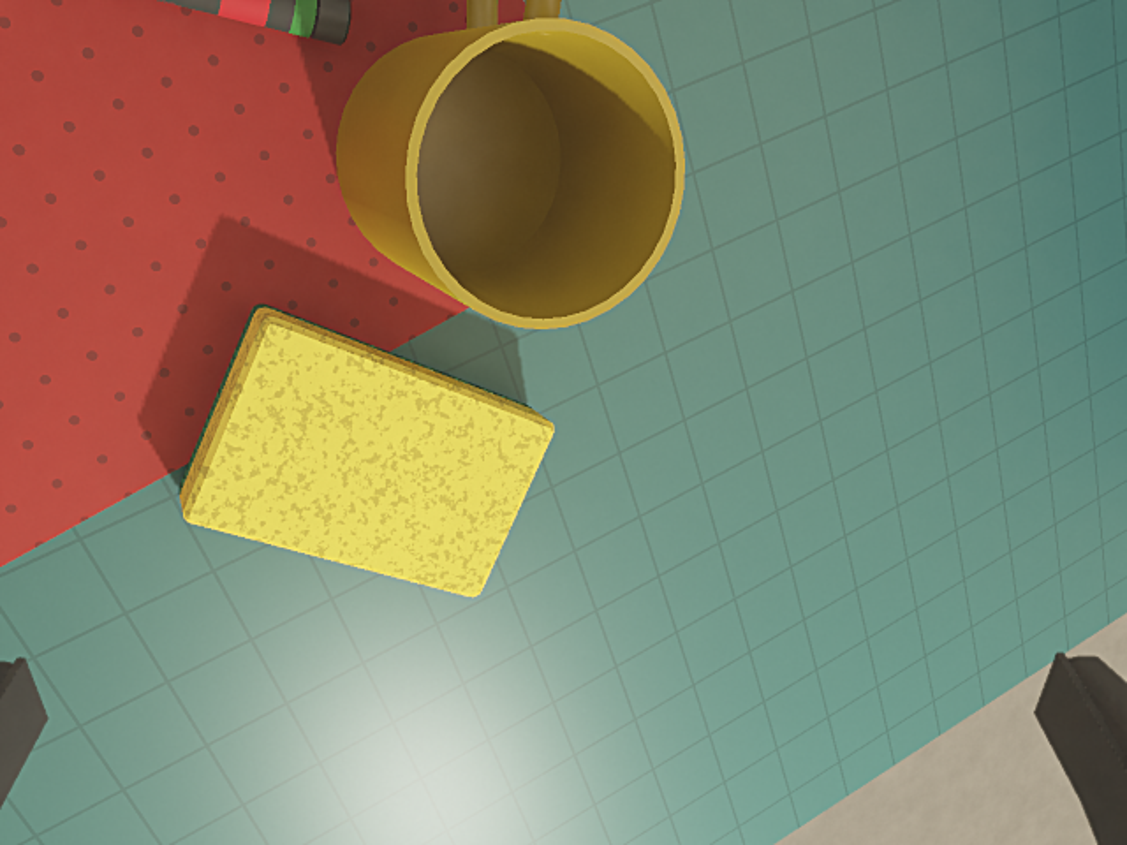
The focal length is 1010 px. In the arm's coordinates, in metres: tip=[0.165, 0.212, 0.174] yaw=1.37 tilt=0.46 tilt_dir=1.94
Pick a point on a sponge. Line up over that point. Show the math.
Sponge: pixel (361, 456)
Going straight down, the gripper lands at: (240, 278)
Gap right in the picture ≈ 0.031 m
Gap up in the picture ≈ -0.059 m
Picture right, in the arm's axes = (cos(yaw), sin(yaw)) = (cos(1.37), sin(1.37)) = (0.199, 0.980)
Picture up, in the arm's axes = (-sin(yaw), cos(yaw)) = (-0.980, 0.199)
Move = gap right * picture right + gap up * picture up = 0.031 * (0.199, 0.980) + (-0.059) * (-0.980, 0.199) = (0.064, 0.019) m
New position = tip + move = (0.165, 0.212) + (0.064, 0.019) = (0.229, 0.231) m
Length of the move = sqrt(0.064^2 + 0.019^2) = 0.067 m
Already lined up (within 0.02 m)? 0.067 >= 0.02, so no
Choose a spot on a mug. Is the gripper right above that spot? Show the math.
Mug: pixel (515, 164)
Going straight down, the gripper lands at: (240, 278)
Gap right in the picture ≈ 0.097 m
Gap up in the picture ≈ 0.035 m
Picture right, in the arm's axes = (cos(yaw), sin(yaw)) = (cos(1.37), sin(1.37)) = (0.199, 0.980)
Picture up, in the arm's axes = (-sin(yaw), cos(yaw)) = (-0.980, 0.199)
Move = gap right * picture right + gap up * picture up = 0.097 * (0.199, 0.980) + 0.035 * (-0.980, 0.199) = (-0.015, 0.102) m
New position = tip + move = (0.165, 0.212) + (-0.015, 0.102) = (0.150, 0.314) m
Length of the move = sqrt((-0.015)^2 + 0.102^2) = 0.103 m
Lined up (within 0.02 m)? 0.103 >= 0.02, so no
